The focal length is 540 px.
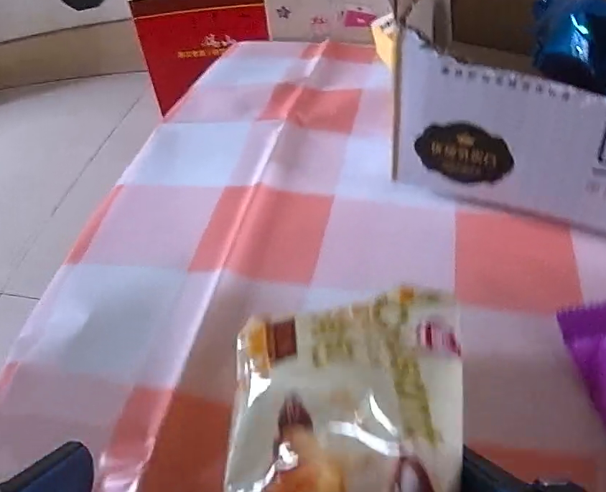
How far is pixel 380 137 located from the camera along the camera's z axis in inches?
11.02

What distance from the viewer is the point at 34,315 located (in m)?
0.21

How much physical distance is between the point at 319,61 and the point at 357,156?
0.13 metres

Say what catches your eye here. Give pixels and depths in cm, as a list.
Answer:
- box (561, 157): 19.9 cm
- white snack (339, 449): 11.4 cm
- table (273, 157): 26.8 cm

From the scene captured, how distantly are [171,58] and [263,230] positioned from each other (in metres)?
0.49

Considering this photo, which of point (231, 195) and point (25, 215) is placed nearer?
point (231, 195)

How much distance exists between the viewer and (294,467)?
11.3 cm

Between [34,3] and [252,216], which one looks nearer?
[252,216]

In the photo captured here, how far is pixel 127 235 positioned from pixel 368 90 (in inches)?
6.89

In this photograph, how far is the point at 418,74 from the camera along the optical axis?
7.93 inches

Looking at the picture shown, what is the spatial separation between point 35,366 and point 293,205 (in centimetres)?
13.1

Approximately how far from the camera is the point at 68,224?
699 mm

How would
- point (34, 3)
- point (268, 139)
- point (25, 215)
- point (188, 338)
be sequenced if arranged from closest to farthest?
point (188, 338), point (268, 139), point (25, 215), point (34, 3)

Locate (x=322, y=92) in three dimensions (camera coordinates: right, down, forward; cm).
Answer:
(1.2, -9.5, 32.4)

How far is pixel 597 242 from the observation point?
216mm

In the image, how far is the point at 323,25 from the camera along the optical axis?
1.308 ft

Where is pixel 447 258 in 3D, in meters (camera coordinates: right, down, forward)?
(0.059, 0.004, 0.214)

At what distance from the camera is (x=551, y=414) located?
162 millimetres
